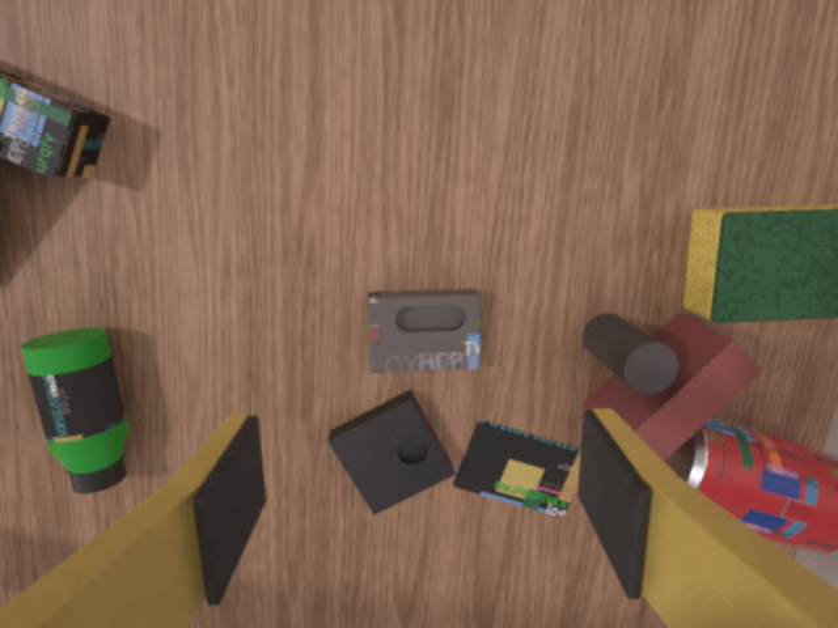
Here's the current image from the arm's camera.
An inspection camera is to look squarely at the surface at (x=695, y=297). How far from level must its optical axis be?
0 degrees
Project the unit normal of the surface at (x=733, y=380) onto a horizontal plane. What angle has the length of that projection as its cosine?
90 degrees
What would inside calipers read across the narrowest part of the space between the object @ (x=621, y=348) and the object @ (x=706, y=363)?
9 mm
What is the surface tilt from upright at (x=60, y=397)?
83 degrees
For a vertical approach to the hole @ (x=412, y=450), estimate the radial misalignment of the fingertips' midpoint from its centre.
118 mm
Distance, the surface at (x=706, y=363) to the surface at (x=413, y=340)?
167 mm
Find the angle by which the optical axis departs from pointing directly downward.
15 degrees
